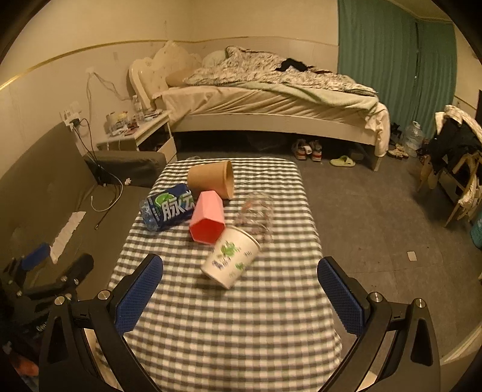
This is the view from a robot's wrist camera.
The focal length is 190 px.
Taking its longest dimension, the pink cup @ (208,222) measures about 0.101 meters.
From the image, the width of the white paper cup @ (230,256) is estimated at 0.057 meters.
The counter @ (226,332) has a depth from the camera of 0.226 meters.
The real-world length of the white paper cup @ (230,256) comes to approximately 0.085 meters.
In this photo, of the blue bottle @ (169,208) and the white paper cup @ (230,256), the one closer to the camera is the white paper cup.
